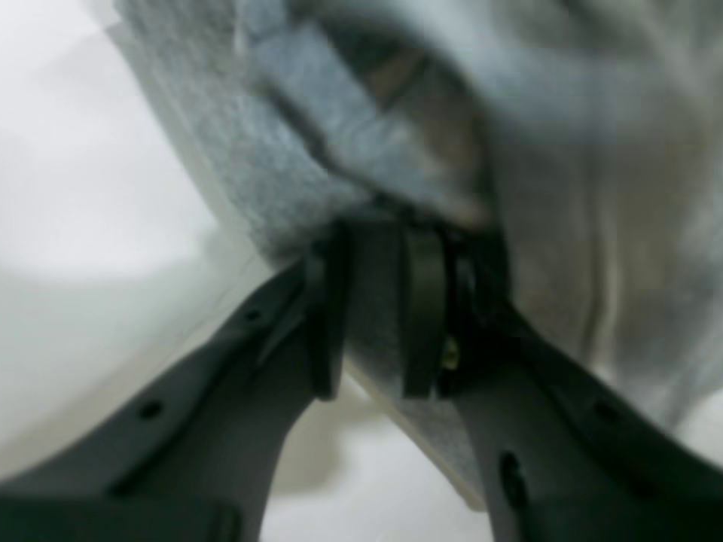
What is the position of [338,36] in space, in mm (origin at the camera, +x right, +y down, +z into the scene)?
(-5, -53, 93)

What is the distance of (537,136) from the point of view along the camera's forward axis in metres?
0.106

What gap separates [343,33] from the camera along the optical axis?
0.305 ft

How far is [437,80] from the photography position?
0.099 meters

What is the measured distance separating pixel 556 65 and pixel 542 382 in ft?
0.274

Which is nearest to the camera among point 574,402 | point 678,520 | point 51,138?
point 678,520

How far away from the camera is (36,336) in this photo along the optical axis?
10.3 cm

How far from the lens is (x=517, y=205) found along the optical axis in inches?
4.33

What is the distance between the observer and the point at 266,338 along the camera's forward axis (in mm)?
75

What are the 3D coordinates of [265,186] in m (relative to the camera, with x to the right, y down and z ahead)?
(-0.023, -0.020, 0.100)

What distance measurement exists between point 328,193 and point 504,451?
6.8 cm

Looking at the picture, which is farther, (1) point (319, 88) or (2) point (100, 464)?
(1) point (319, 88)

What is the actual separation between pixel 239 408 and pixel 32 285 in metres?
0.068

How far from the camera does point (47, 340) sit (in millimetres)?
103

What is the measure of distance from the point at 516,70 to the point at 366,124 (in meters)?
0.041

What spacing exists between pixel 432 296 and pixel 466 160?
44mm

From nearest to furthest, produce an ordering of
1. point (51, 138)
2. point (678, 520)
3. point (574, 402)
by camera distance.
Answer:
point (678, 520), point (574, 402), point (51, 138)

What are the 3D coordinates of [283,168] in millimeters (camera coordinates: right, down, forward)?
(-18, -25, 100)

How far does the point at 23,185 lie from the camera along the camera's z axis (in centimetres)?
9.3

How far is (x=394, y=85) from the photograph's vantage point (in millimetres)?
98

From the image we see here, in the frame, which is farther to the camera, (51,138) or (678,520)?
(51,138)

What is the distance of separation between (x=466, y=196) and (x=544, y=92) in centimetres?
3.3

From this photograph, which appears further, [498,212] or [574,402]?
[498,212]
